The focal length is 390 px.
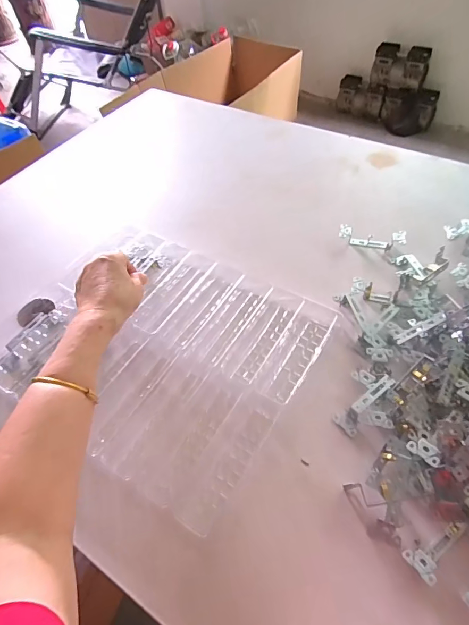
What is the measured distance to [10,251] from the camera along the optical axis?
29.44 inches

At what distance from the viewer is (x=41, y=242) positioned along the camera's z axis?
0.77 m

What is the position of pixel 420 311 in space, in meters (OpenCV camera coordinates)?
(0.263, -0.001, 0.553)

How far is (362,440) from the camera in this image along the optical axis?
0.47 metres

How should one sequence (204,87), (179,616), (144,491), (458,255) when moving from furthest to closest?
(204,87) > (458,255) > (144,491) > (179,616)

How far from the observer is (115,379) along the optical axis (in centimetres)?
53.6

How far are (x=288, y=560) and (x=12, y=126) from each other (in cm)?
242.2

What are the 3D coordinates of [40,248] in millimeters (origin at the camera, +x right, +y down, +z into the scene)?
(-377, -123, 760)

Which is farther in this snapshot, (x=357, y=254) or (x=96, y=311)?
(x=357, y=254)

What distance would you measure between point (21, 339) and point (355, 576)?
532 millimetres

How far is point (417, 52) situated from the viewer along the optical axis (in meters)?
2.21

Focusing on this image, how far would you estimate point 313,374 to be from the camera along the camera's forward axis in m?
0.52

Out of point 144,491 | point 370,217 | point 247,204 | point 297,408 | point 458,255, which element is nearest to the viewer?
point 144,491

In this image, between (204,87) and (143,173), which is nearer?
(143,173)

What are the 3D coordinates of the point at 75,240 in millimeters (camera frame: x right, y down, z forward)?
(-318, -144, 782)

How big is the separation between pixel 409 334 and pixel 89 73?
266.6cm

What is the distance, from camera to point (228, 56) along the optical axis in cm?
240.8

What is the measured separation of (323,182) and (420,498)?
63.4 centimetres

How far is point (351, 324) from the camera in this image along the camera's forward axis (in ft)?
1.89

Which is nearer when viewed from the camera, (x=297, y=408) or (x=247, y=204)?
(x=297, y=408)

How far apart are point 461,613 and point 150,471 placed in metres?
0.34

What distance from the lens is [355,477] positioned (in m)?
0.45

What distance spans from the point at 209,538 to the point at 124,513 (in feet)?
0.33
